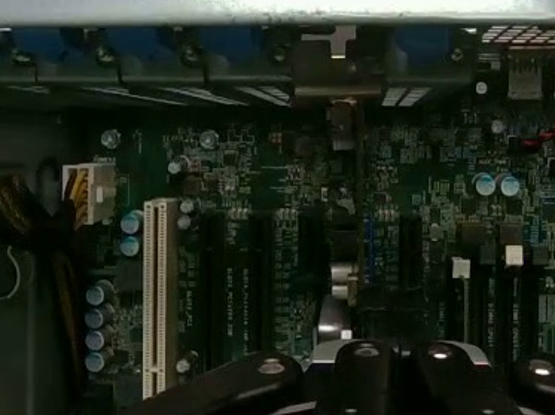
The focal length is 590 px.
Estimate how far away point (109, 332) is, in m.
0.243
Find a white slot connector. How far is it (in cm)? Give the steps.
Location: (94, 183)
Endpoints: (89, 162), (89, 223)
Span in pixels = 223 − 162 = 61 px
True span ≈ 2.3 cm
Depth = focal length × true span / span in pixels = 590 × 2.3 / 61 = 22.2 cm
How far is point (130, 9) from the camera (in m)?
0.094
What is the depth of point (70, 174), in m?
0.223
